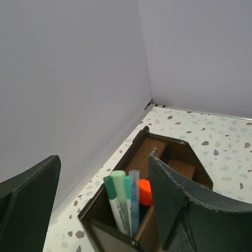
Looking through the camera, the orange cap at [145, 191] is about 265 millimeters away.
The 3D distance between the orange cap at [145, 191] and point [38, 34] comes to 323 millimeters.
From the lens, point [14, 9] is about 317 millimeters away.
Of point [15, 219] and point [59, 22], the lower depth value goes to point [15, 219].
